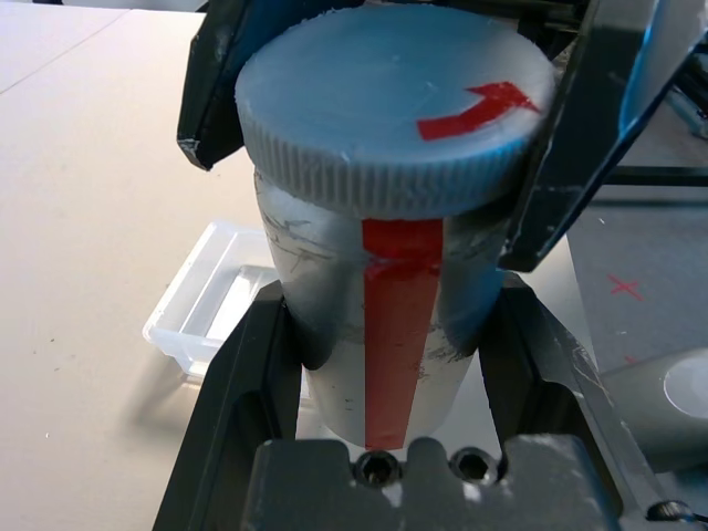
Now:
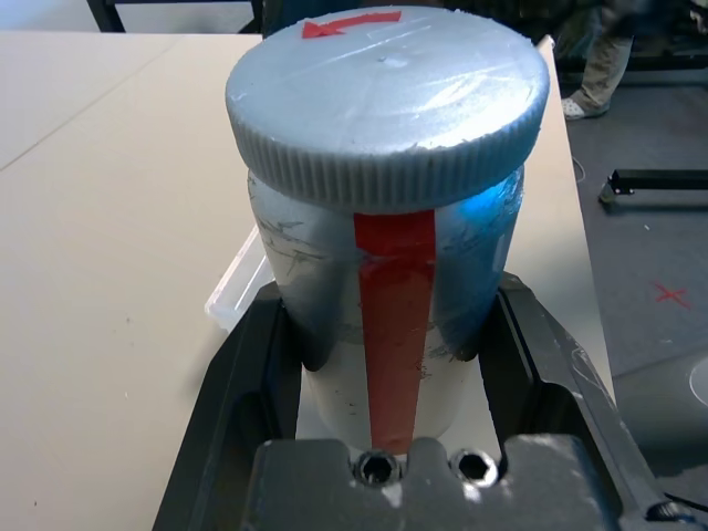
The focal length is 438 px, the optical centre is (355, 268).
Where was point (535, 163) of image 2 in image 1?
hidden
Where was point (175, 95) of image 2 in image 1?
[114, 79]
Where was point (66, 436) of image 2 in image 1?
out of view
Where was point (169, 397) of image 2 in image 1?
[100, 436]
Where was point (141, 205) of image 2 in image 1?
[71, 204]
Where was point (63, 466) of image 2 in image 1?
out of view
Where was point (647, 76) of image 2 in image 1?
hidden
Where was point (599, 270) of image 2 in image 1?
hidden
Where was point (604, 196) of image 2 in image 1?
hidden
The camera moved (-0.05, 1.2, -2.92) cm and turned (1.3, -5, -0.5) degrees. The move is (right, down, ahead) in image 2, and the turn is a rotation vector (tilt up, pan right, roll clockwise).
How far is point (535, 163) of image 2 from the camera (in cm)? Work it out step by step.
Match in image 1: hidden, so can't triangulate
Depth by eye ≈ 40.9 cm
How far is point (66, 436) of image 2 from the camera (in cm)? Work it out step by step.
Match in image 1: out of view, so can't triangulate
Depth by eye ≈ 23.4 cm
